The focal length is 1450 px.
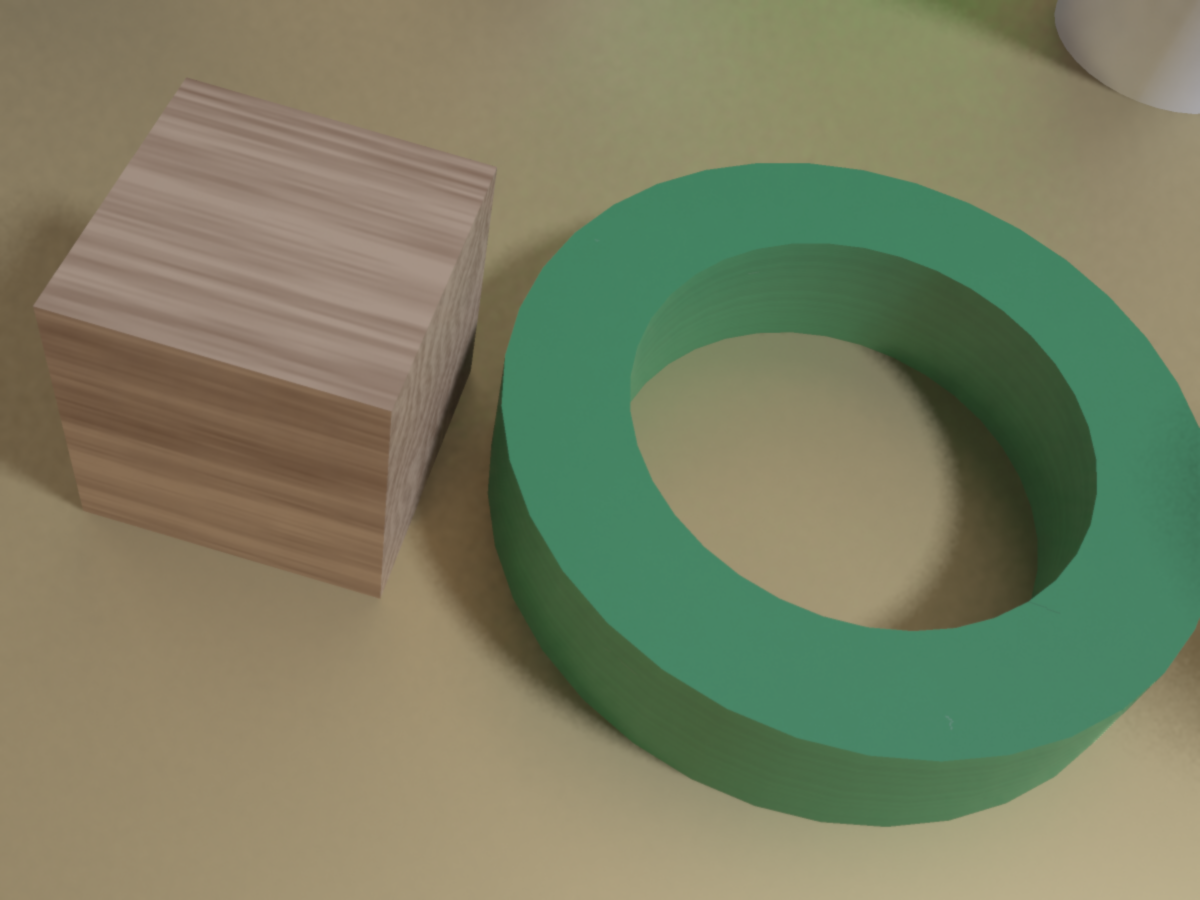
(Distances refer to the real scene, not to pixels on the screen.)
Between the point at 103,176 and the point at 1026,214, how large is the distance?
18.3 centimetres

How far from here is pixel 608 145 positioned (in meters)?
0.293

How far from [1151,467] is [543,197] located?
12.2 centimetres

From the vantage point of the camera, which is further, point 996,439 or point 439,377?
point 996,439

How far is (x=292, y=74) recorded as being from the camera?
0.291 meters

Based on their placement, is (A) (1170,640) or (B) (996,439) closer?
(A) (1170,640)

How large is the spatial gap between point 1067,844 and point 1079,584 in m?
0.039

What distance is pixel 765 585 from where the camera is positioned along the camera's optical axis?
237 millimetres

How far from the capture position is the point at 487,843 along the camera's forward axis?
0.672 ft

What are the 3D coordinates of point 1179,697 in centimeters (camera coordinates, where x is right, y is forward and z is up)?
(9.5, 23.7, -4.0)

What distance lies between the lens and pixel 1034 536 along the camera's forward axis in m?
0.251

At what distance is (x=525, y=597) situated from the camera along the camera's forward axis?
22.3 centimetres

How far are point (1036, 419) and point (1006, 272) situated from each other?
0.087 ft

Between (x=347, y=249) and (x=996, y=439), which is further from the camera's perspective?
(x=996, y=439)

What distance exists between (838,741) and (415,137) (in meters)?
0.152

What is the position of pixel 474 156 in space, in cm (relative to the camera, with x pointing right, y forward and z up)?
(-2.5, 28.5, 5.8)

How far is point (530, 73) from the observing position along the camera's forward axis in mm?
302

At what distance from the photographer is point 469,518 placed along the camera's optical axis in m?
0.236

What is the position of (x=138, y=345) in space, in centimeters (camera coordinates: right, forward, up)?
(-6.0, 18.8, 1.4)

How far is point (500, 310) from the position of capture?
26.3cm

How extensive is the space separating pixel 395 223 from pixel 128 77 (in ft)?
0.356
